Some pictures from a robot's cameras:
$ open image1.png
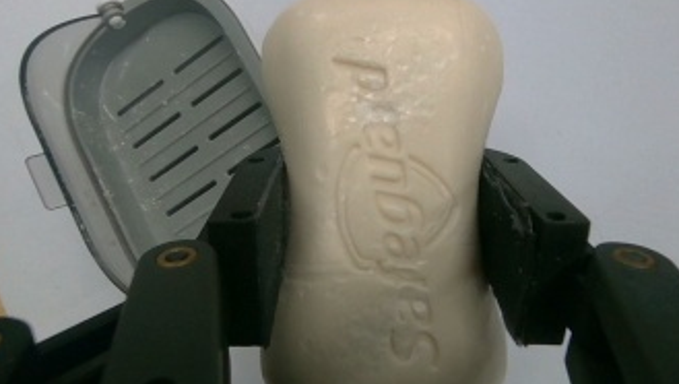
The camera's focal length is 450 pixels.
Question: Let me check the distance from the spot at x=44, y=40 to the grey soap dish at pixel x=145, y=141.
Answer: 4.8 cm

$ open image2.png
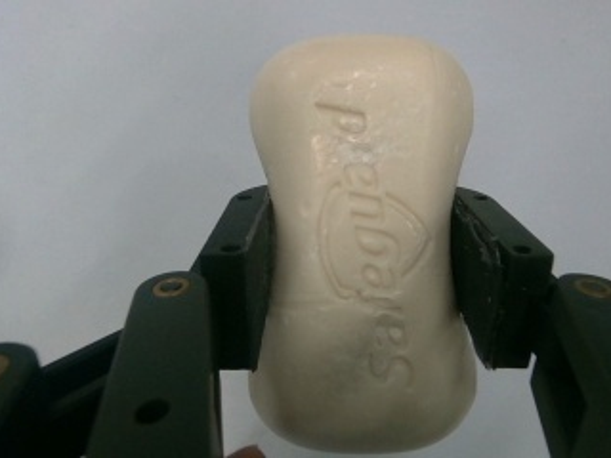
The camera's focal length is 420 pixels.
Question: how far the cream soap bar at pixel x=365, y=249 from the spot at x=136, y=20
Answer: 18.0 cm

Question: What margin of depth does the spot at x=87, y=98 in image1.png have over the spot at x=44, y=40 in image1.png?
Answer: 2.6 cm

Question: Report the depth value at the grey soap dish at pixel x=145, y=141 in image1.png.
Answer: 18.6 cm

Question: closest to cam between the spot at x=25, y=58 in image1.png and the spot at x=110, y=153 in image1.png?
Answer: the spot at x=25, y=58 in image1.png

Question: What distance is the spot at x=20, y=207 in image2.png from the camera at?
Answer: 18.6 cm

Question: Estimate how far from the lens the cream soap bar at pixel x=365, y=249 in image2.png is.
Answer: 7.8 cm

